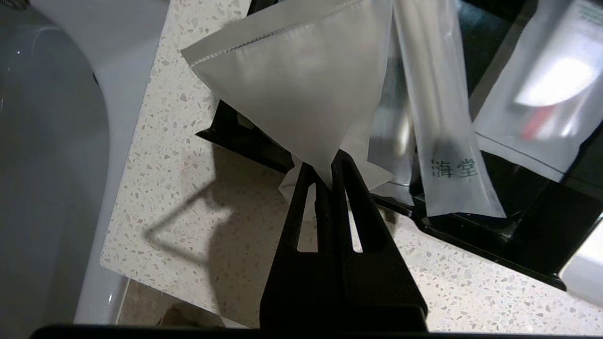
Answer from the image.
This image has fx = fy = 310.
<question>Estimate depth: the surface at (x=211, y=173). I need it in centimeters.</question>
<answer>Estimated at 21.8 cm.</answer>
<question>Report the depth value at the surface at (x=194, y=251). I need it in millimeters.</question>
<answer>The depth is 233 mm.</answer>
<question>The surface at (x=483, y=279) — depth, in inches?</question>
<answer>It's about 8.5 in away.</answer>
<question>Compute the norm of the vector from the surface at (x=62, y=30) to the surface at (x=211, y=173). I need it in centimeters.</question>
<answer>About 43.9 cm.</answer>
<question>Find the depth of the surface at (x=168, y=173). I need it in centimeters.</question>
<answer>Roughly 22.1 cm from the viewpoint.</answer>
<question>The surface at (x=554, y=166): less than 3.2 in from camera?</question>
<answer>no</answer>
